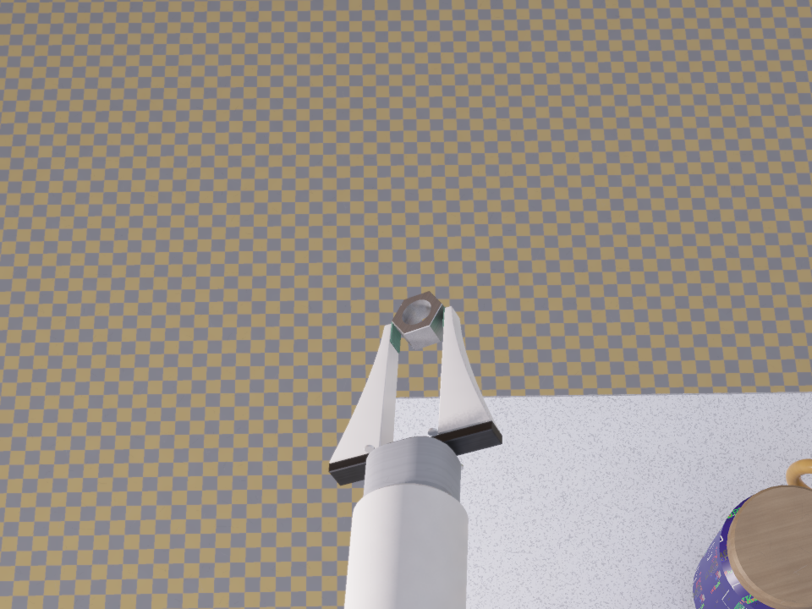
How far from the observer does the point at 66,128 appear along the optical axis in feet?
6.822

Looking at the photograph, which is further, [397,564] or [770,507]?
[770,507]

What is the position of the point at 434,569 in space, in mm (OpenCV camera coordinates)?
(13, 117, 699)

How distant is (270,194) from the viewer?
2.040 metres

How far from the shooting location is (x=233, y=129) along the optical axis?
208.2 centimetres

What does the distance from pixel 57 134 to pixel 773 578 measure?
1366 millimetres

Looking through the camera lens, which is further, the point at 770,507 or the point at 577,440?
the point at 577,440

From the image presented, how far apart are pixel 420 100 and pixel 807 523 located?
1229 mm

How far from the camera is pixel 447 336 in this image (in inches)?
31.85

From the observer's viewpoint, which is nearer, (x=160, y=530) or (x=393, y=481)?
(x=393, y=481)

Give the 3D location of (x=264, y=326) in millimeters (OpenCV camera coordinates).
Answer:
(-175, 28, 1959)

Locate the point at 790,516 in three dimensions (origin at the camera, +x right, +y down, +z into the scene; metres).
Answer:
(0.236, 0.130, 0.970)

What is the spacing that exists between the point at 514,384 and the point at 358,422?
114.6 centimetres

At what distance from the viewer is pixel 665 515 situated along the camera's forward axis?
3.588 ft

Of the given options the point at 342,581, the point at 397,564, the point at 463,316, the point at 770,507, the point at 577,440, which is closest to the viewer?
the point at 397,564

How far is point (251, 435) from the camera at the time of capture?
6.223 ft

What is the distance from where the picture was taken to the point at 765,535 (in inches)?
37.98

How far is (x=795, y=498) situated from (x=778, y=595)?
6.3 centimetres

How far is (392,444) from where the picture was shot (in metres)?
0.756

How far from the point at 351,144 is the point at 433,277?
22.1 cm

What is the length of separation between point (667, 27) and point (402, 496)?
5.104 ft

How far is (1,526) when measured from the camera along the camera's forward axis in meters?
1.843

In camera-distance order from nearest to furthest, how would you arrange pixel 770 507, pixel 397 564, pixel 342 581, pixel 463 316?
1. pixel 397 564
2. pixel 770 507
3. pixel 342 581
4. pixel 463 316
